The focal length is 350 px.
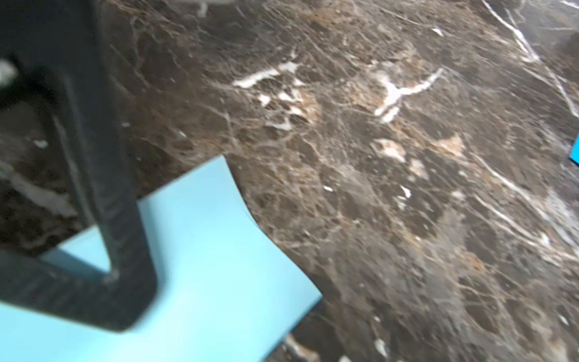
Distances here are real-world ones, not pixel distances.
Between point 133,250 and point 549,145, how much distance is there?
214 millimetres

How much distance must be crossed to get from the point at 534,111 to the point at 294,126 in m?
0.151

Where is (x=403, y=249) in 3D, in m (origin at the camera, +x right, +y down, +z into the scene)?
(0.044, 0.025, 0.138)

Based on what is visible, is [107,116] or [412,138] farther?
[412,138]

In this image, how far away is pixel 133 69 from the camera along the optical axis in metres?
0.160

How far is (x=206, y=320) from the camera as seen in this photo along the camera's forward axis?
10.5cm

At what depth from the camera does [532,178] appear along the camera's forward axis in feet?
0.584

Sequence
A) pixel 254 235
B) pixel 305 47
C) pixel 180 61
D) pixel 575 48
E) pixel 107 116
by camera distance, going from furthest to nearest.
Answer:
pixel 575 48 → pixel 305 47 → pixel 180 61 → pixel 254 235 → pixel 107 116

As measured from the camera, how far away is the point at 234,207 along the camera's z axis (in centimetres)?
12.7

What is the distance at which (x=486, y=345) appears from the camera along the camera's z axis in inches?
4.85

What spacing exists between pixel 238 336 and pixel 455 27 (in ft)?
0.799

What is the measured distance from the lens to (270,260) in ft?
0.398

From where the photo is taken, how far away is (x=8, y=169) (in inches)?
4.71

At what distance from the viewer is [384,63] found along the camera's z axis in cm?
20.7

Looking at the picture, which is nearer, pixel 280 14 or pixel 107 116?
pixel 107 116

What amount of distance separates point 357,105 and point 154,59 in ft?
0.336

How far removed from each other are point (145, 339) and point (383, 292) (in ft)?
0.261

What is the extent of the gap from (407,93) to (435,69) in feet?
0.114

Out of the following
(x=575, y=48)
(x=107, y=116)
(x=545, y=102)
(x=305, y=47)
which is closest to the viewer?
(x=107, y=116)

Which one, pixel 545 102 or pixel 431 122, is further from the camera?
pixel 545 102

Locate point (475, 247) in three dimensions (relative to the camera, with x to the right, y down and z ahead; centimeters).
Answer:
(7.6, 2.6, 14.6)

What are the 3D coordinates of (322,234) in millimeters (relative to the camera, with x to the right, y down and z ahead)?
(12, 19, 133)

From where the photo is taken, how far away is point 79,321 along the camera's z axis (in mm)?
80
